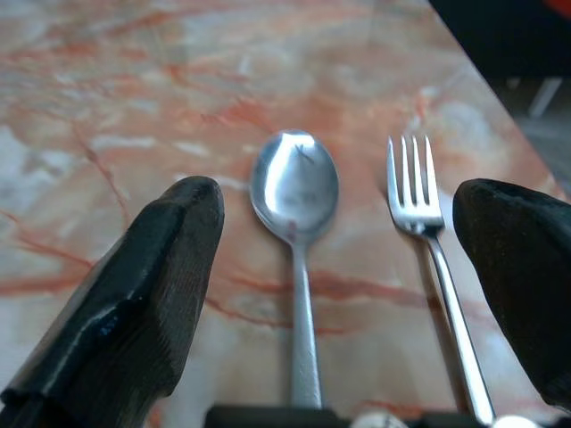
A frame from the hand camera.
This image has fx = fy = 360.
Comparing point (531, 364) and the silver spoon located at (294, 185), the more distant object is the silver spoon located at (294, 185).
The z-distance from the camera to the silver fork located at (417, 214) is 0.162 metres.
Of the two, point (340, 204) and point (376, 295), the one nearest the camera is point (376, 295).
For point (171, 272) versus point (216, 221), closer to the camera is point (171, 272).
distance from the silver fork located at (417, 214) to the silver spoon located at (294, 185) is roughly 0.057 metres
